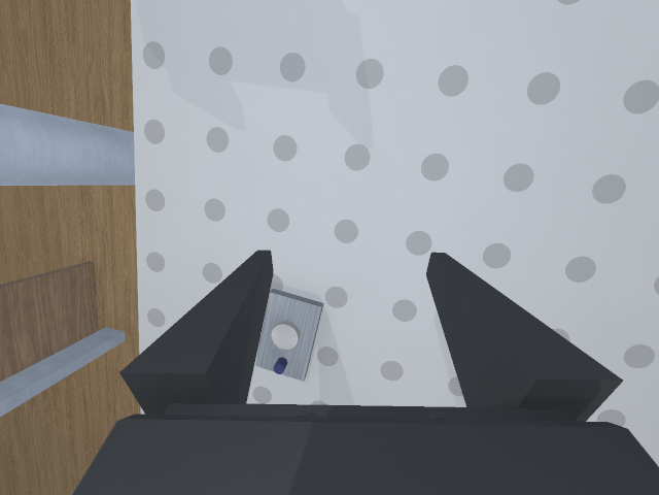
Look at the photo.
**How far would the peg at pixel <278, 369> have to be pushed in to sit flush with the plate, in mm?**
11

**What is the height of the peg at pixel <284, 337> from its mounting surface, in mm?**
7

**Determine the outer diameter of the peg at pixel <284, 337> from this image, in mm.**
24

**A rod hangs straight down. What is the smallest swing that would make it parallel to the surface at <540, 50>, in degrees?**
90

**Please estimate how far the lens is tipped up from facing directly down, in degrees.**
16

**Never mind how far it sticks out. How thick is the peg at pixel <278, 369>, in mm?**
10

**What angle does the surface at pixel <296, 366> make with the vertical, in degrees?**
90

